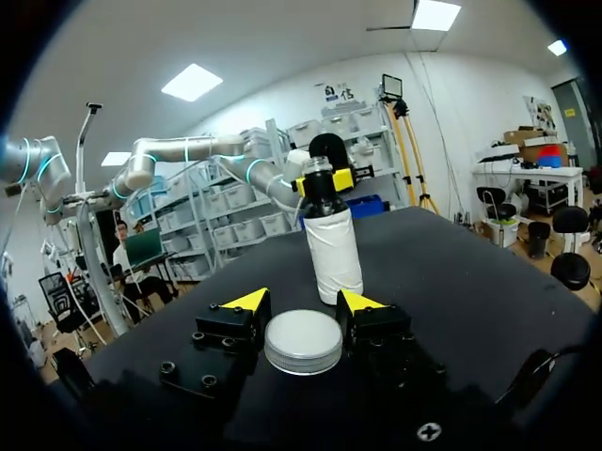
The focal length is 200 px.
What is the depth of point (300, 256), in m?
0.535
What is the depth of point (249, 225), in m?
2.139
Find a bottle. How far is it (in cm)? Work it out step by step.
Pixel: (329, 225)
Opposite edges: (307, 234), (352, 225)
Apparent span = sqrt((352 - 307)^2 + (234 - 225)^2) = 46 px
Physical span: about 5.7 cm
Depth = focal length * physical span / apparent span = 200 * 5.7 / 46 = 24.8 cm
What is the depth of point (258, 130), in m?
2.013
